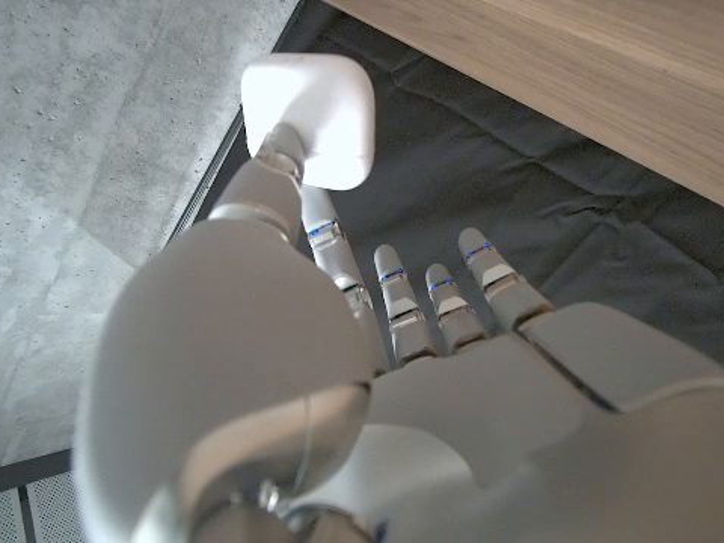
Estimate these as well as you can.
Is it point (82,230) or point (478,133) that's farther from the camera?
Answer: Point (82,230)
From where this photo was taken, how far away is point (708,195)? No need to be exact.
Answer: ~331 millimeters
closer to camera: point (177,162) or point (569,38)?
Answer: Point (569,38)
